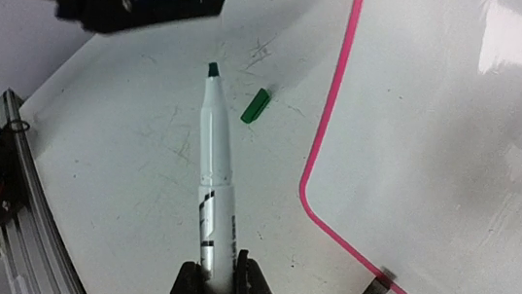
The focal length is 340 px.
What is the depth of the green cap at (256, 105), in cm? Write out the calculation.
True size ≈ 4.2 cm
Edges: (245, 122), (267, 91)
Size in the image = √((267 - 245)² + (122 - 91)²) = 38 px
Distance = focal length × true size / size in the image = 340 × 4.2 / 38 = 37.6 cm
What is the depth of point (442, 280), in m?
0.157
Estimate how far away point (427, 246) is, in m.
0.165
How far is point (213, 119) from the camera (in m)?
0.090
